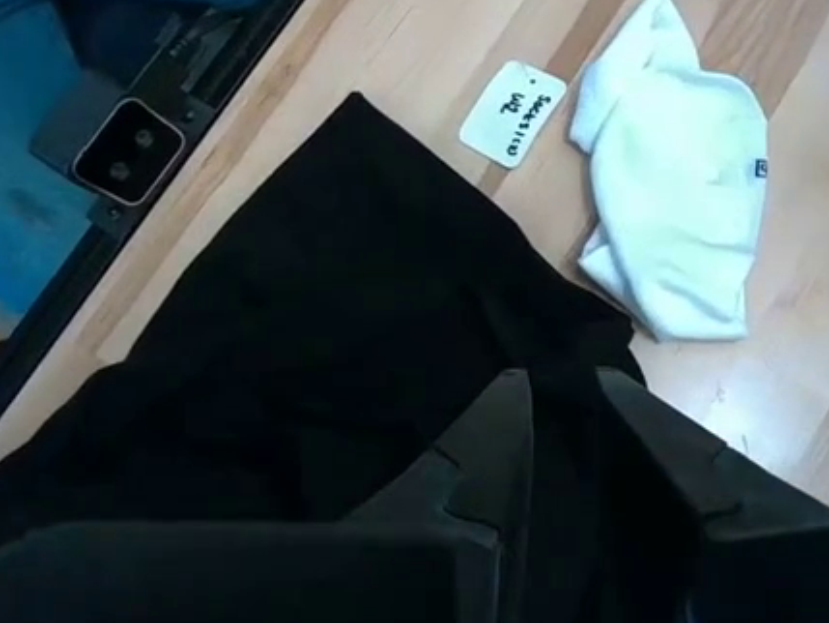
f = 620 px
- From this vantage point, how far off is the paper tag at 522,93?
- around 297 mm
- up or down in the picture so the gripper points at the garment at 669,118
- up
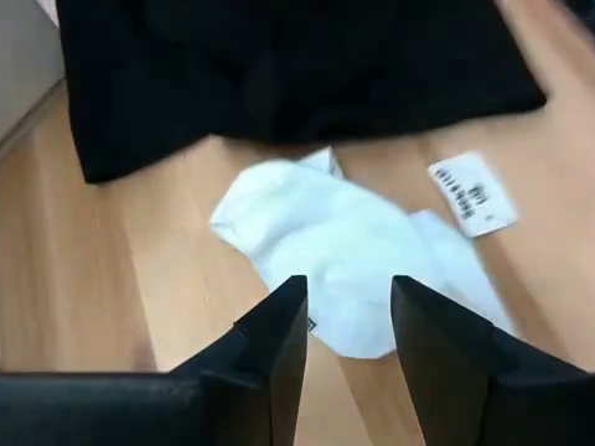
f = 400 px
- From this vantage point, how far off is the black garment at 282,72?
- around 213 mm
- up or down in the picture so the gripper points at the black garment at 282,72
- up
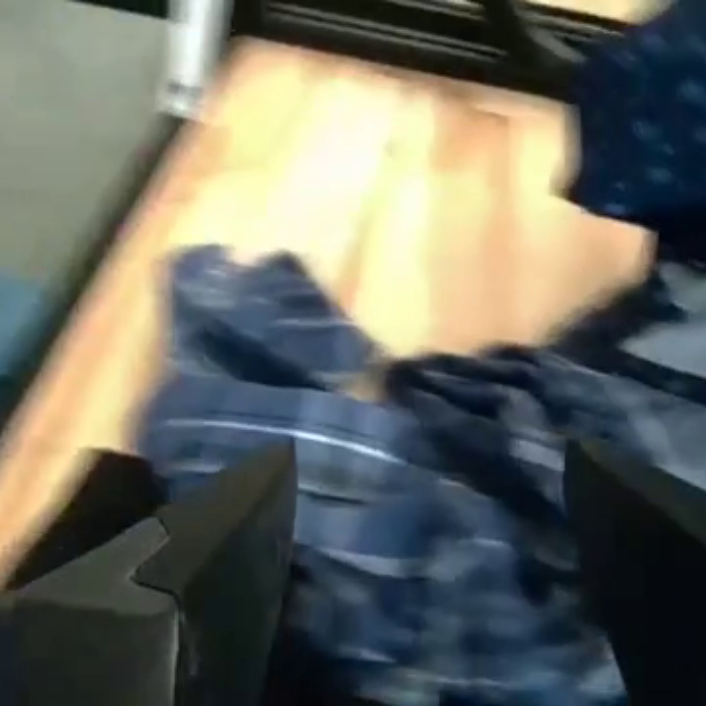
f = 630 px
- From this vantage point, how far off is the plaid cloth at 436,606?
- around 178 mm
- up or down in the picture so the gripper points at the plaid cloth at 436,606
- down
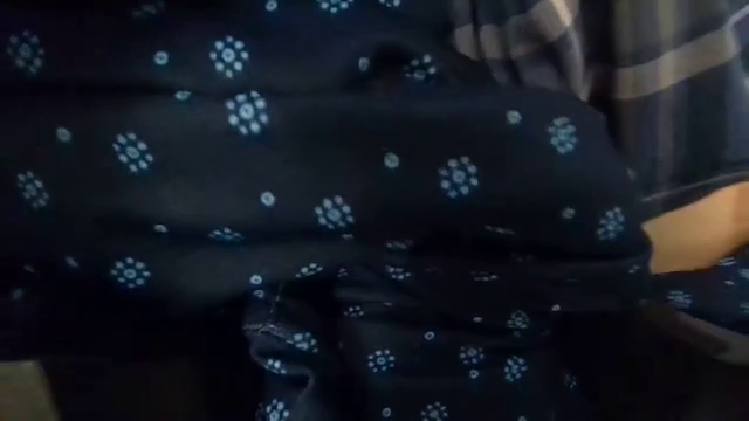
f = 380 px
- From this vantage point, how far off is the plaid cloth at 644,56?
- around 78 mm
- up or down in the picture so the gripper points at the plaid cloth
- up
